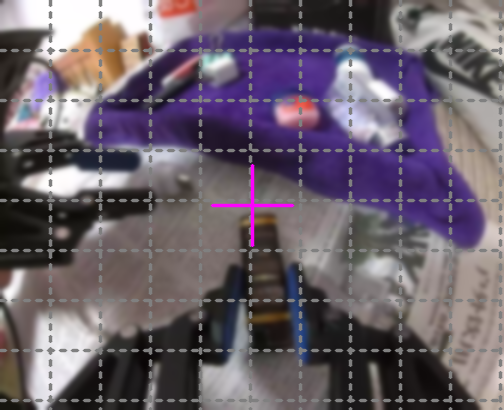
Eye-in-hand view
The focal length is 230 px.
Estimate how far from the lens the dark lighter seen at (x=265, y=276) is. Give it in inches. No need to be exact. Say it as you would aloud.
four inches
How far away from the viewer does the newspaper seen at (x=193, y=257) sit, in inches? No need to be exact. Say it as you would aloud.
five inches
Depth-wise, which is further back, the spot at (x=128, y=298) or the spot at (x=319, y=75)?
the spot at (x=319, y=75)
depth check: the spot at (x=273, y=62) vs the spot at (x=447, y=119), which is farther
the spot at (x=273, y=62)
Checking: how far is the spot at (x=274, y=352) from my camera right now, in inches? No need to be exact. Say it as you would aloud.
four inches
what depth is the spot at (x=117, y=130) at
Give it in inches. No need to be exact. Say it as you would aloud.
eight inches
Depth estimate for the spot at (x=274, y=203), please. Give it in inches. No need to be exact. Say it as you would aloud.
six inches
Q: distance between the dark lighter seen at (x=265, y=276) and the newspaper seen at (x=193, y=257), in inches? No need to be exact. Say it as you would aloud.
two inches
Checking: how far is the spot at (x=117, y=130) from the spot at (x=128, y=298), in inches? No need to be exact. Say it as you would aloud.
seven inches
